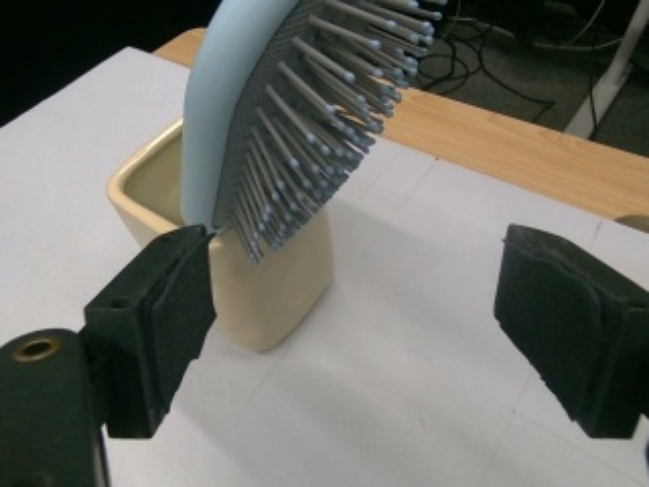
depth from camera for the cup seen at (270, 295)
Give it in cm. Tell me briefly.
About 21.7 cm.
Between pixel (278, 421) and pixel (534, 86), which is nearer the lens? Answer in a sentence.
I'd say pixel (278, 421).
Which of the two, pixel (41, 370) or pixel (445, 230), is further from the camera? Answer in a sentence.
I think pixel (445, 230).
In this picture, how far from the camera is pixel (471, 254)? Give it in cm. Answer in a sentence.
It's 28.7 cm away.
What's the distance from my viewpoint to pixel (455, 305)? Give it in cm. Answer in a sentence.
That's 26.6 cm.
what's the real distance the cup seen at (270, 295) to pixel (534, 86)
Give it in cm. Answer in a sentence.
I get 155.0 cm.
